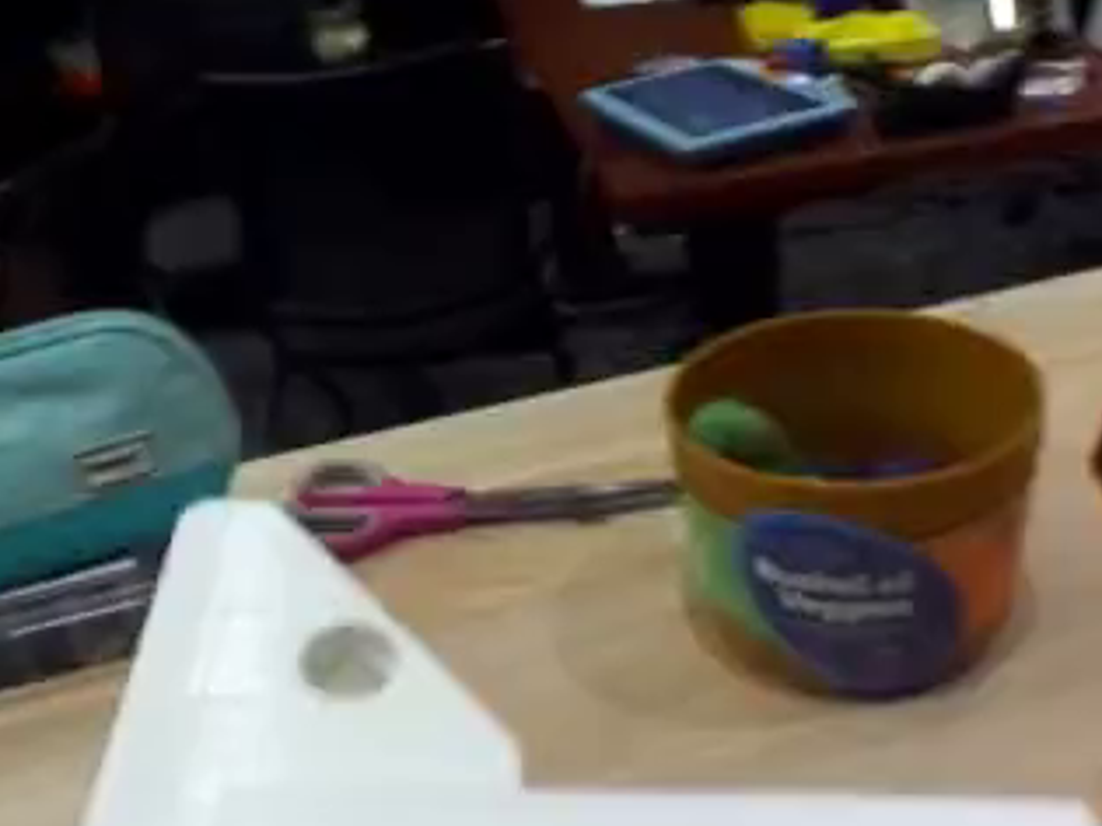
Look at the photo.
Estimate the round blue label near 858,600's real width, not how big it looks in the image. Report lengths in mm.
~69 millimetres
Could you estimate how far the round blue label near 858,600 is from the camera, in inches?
~17.2 inches
